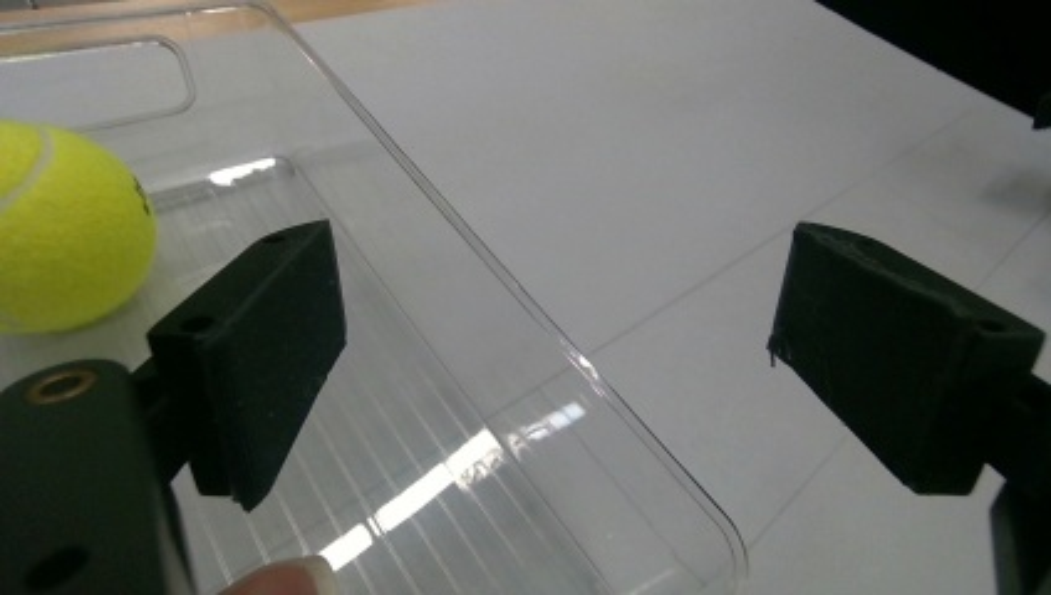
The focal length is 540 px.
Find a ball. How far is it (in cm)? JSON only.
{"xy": [60, 229], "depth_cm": 15.4}
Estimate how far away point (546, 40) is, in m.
0.406
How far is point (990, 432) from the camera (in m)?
0.068
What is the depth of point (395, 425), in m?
0.190
